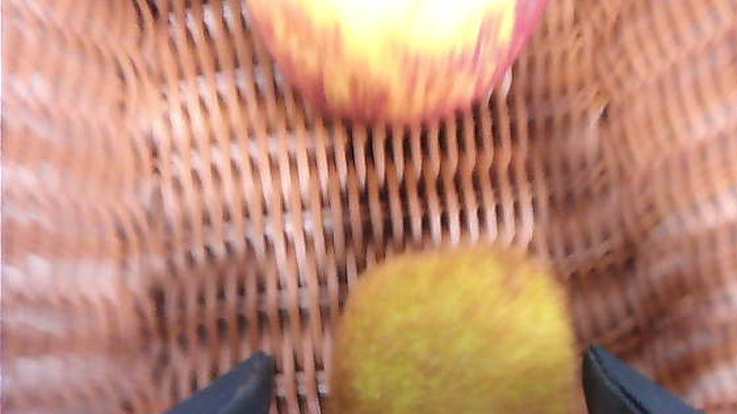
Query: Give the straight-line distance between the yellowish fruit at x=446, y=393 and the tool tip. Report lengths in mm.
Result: 11 millimeters
